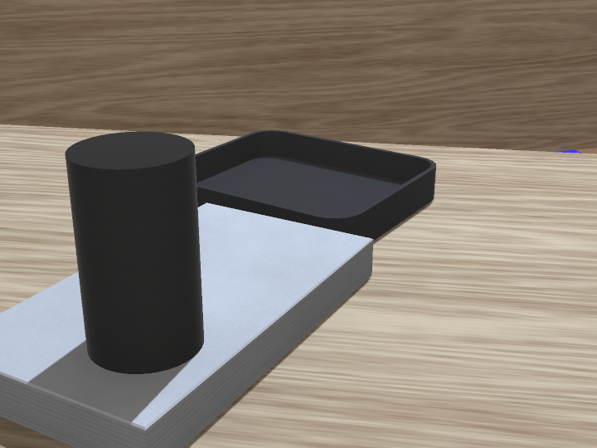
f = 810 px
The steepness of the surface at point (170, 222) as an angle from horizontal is 90°.
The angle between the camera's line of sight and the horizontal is 22°.
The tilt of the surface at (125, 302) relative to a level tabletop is 90°.
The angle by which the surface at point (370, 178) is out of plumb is 88°.
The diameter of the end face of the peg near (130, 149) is 0.03 m.
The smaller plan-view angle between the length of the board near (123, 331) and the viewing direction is 29°.
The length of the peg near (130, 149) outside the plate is 0.06 m.
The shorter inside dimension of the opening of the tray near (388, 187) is 0.09 m.
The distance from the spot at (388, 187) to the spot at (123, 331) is 0.21 m.
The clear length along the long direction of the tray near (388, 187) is 0.10 m.
